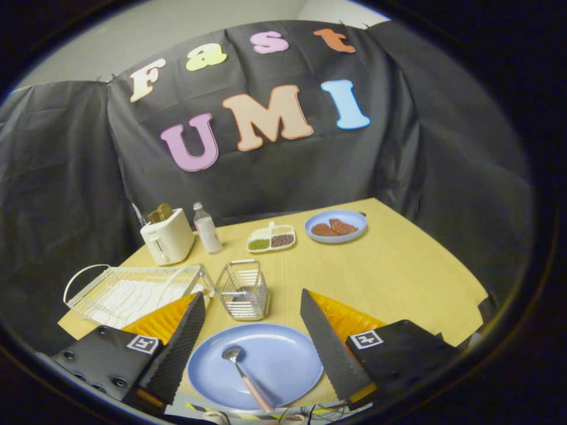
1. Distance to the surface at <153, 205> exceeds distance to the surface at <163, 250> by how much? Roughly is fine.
Approx. 397 millimeters
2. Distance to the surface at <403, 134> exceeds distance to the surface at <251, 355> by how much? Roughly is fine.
Approx. 492 millimeters
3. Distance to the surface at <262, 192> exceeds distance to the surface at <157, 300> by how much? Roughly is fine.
Approx. 539 millimeters
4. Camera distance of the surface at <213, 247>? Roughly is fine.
Approx. 602 millimeters
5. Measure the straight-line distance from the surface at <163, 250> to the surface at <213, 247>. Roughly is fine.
Approx. 176 millimeters
